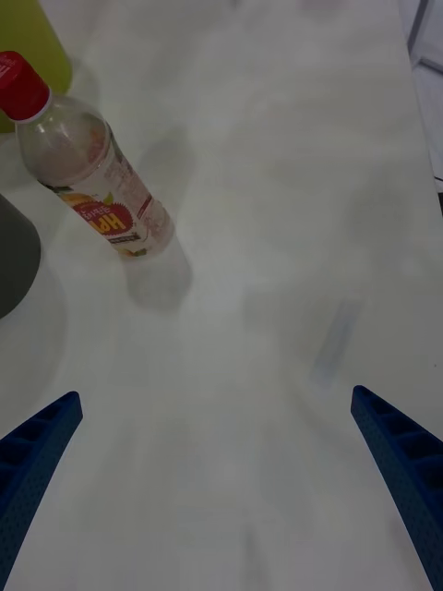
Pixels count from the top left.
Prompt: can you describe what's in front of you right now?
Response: i'm looking down at a pale, slightly shiny surface with a clear plastic bottle that has a red cap standing in the upper left. next to it, cut off by the left edge, are a yellow-green object and a dark gray rounded one. two dark blue gripper fingers poke in from the lower corners.

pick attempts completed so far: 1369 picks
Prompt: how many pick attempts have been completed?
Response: 1369 picks

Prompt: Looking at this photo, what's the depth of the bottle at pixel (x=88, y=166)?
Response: It's about 0.26 meters away.

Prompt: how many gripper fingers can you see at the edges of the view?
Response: two

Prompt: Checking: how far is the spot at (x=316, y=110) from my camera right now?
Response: I'd estimate 0.41 meters.

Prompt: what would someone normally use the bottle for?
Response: it's normally used to hold a drink and pour or sip from it.

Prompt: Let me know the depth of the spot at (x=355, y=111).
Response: Roughly 0.40 meters from the viewpoint.

